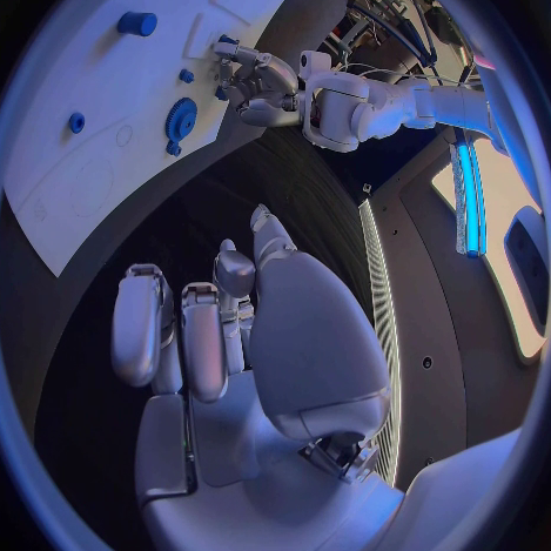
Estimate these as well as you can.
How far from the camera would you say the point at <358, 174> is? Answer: roughly 8.4ft
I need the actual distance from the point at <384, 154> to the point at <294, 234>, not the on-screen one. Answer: roughly 9.2ft
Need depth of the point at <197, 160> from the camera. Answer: roughly 1.1ft
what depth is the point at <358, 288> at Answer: roughly 4.4ft
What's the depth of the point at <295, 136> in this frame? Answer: roughly 6.7ft
